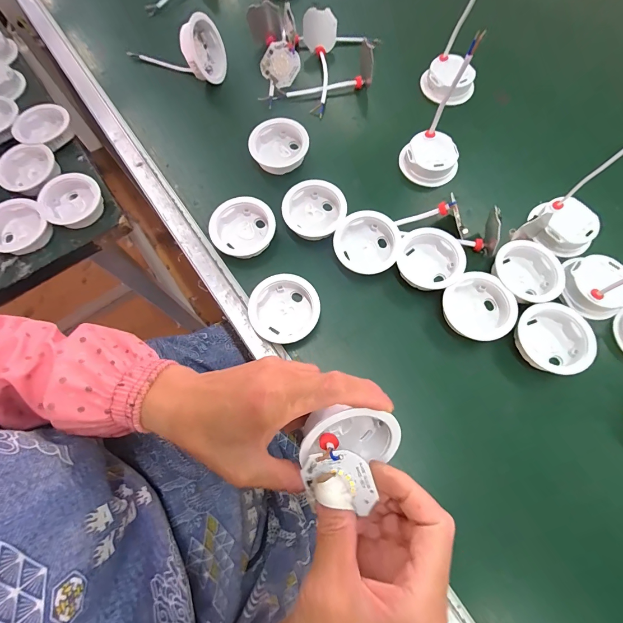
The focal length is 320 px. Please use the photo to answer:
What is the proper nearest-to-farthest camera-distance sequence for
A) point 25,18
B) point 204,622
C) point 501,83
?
point 204,622
point 501,83
point 25,18

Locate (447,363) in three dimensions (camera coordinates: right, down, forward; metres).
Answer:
(0.145, 0.055, 0.345)

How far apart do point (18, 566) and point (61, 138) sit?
1.606ft

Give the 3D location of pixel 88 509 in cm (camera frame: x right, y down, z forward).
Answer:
(-14.5, 12.9, 21.1)

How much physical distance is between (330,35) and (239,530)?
25.95 inches

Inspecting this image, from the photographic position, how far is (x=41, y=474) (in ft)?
0.647

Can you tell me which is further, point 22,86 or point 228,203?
point 22,86

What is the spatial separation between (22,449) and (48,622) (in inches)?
3.59

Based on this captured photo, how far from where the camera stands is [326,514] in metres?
0.198

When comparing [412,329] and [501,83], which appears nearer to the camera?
[412,329]

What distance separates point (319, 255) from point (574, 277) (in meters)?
0.276

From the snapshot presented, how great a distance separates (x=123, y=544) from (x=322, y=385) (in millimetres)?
197

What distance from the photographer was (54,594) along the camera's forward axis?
174 millimetres

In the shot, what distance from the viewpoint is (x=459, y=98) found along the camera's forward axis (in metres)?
0.448

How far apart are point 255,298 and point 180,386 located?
0.131 m

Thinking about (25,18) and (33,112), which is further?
(25,18)

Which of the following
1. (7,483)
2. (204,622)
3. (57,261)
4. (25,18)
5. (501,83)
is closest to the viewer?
(7,483)

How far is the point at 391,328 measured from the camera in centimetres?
35.6

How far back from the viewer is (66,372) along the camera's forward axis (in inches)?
8.88

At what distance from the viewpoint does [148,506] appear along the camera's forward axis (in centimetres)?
27.5

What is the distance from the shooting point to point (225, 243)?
1.233 ft

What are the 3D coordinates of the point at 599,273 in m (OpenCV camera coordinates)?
(0.307, -0.040, 0.346)

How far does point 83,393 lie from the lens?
22.7 cm
